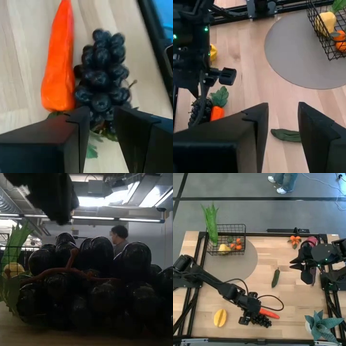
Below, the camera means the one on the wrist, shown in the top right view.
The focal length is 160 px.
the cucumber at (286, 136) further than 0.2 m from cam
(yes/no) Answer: Yes
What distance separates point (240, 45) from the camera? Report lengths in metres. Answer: 0.619
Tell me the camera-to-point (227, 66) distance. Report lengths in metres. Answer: 0.579
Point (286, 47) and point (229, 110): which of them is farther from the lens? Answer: point (286, 47)
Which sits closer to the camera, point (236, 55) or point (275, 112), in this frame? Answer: point (275, 112)
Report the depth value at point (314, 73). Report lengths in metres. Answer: 0.525
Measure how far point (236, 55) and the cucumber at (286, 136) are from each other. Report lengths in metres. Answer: 0.353
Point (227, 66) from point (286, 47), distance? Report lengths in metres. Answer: 0.238
